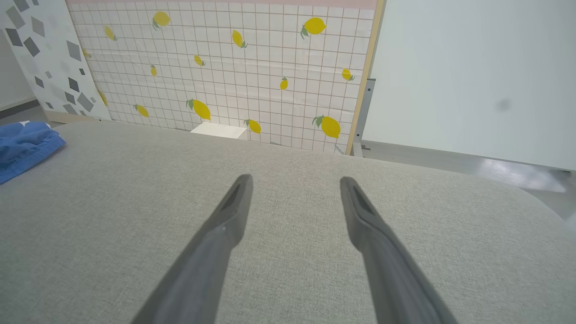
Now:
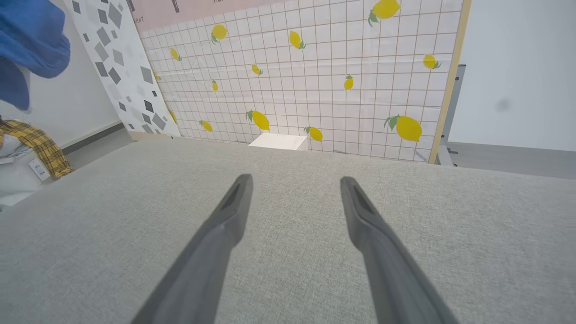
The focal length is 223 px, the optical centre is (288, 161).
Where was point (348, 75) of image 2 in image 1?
[283, 77]
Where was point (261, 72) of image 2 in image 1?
[203, 63]
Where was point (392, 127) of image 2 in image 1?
[318, 125]
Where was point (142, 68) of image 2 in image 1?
[68, 43]
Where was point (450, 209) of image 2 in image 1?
[330, 181]
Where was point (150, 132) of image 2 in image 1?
[73, 114]
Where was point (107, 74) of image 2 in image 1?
[21, 43]
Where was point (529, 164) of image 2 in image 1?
[417, 159]
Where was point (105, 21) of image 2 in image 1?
out of view
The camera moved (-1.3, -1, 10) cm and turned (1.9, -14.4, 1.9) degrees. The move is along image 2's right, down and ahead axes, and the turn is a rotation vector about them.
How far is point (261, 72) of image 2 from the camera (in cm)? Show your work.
In image 1: (203, 63)
Lens distortion: small
Corrected for the turn = (203, 63) rotated by (-1.9, 14.4, -1.9) degrees = (261, 79)
Parallax in y = 79 - 72 = 7 px, too small to triangulate
Depth ≈ 85.9 cm
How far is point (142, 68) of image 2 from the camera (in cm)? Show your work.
In image 1: (68, 43)
Lens distortion: too large to triangulate
Depth ≈ 110.6 cm
